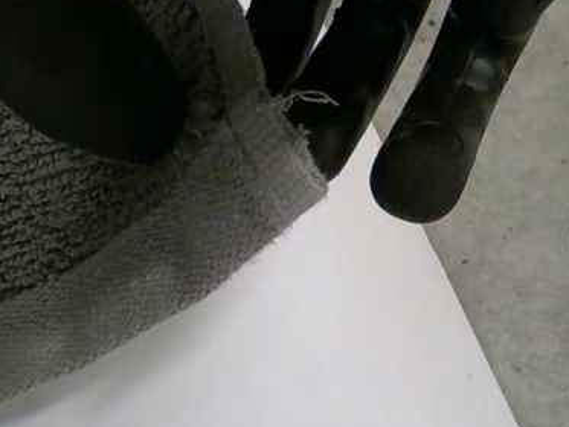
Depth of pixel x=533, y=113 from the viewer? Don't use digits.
forty-eight centimetres
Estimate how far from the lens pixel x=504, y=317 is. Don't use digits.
fifty-one centimetres
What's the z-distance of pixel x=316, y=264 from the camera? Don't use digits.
thirty-two centimetres
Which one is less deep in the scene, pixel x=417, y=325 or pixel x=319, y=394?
pixel x=319, y=394
